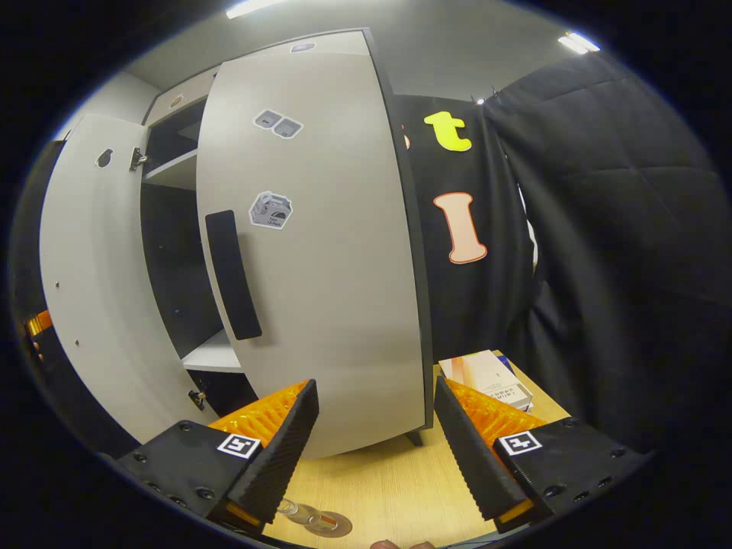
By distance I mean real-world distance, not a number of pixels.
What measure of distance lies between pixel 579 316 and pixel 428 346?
70.3cm

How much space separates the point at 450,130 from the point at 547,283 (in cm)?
85.6

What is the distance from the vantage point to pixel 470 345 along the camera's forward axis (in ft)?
2.97

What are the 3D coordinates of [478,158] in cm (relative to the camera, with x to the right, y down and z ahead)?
(47.9, -57.2, 86.4)

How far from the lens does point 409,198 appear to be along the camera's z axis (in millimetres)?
300

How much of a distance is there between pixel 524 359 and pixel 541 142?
106.8 centimetres

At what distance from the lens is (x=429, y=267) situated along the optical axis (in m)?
0.86

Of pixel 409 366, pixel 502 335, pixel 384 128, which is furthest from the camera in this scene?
pixel 502 335

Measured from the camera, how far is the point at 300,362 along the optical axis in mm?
282

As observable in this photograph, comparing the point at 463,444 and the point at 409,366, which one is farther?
the point at 409,366

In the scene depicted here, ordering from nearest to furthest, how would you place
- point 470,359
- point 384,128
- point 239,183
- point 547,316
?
point 239,183 → point 384,128 → point 470,359 → point 547,316

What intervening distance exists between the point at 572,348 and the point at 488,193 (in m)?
0.79

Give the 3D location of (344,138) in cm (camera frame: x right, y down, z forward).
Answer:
(-2.9, -19.3, 26.0)

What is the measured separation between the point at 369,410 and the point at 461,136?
1.16 metres

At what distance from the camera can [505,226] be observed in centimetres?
87.7

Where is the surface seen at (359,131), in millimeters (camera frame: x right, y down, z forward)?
(-10, -209, 264)

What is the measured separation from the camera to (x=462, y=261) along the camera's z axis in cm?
87.4

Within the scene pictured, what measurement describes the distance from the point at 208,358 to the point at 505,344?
1.08 metres

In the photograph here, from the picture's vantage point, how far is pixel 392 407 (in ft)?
1.13

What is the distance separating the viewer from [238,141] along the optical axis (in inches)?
8.60

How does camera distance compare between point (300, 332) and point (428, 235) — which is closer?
point (300, 332)

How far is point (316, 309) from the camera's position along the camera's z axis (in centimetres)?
28.2

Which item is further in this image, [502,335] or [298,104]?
[502,335]
